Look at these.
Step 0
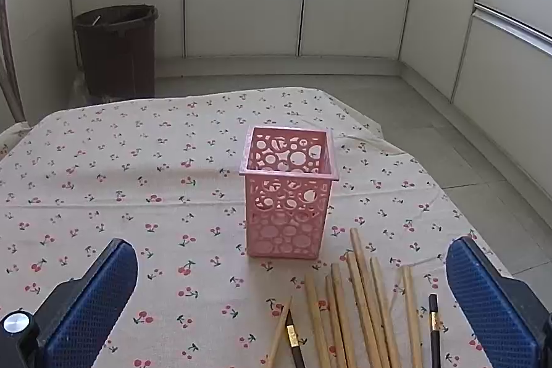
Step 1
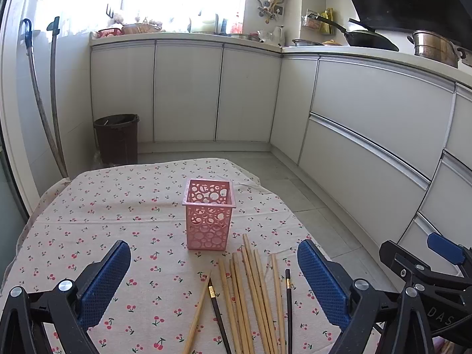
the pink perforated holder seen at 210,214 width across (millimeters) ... 70
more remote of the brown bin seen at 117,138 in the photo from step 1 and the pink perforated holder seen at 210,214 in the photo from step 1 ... brown bin
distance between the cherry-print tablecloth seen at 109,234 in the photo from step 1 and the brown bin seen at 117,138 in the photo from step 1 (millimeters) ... 723
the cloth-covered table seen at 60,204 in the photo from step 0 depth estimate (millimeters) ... 373
